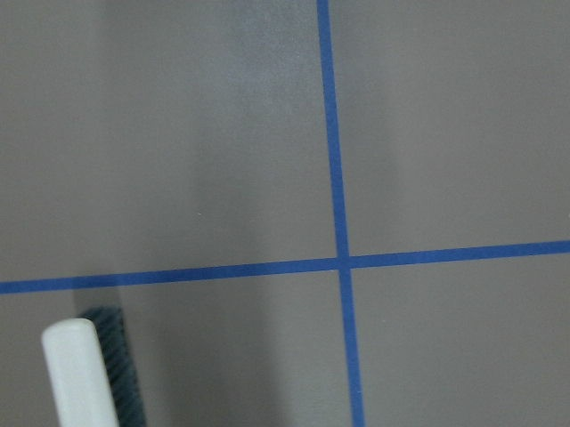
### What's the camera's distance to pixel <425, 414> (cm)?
Approximately 32.8cm.

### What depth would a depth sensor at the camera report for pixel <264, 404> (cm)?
33.2cm, roughly.

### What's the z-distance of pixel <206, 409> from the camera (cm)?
33.4cm.

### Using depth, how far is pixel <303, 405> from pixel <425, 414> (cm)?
About 9.8cm.

